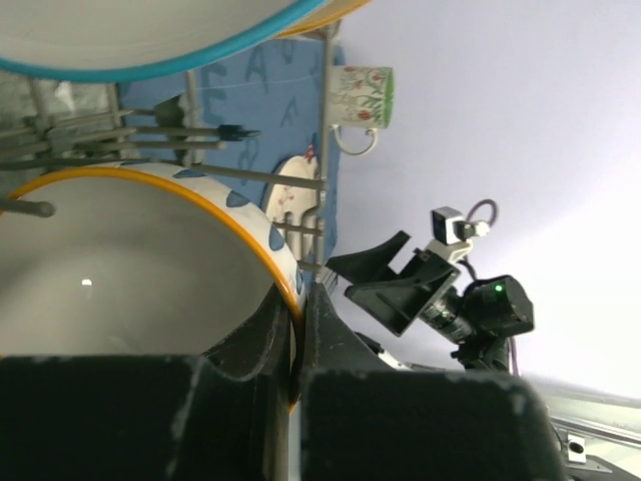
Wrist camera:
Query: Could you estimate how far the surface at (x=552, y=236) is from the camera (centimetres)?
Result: 78.7
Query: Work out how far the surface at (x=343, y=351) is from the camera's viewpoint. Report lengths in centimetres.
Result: 8.2
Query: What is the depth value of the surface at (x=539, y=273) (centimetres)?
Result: 82.5
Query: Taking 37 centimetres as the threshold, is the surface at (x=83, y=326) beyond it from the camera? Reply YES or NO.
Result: NO.
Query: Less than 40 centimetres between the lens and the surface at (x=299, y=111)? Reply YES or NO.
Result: NO.
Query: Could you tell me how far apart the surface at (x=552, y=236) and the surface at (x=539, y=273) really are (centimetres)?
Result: 8.5
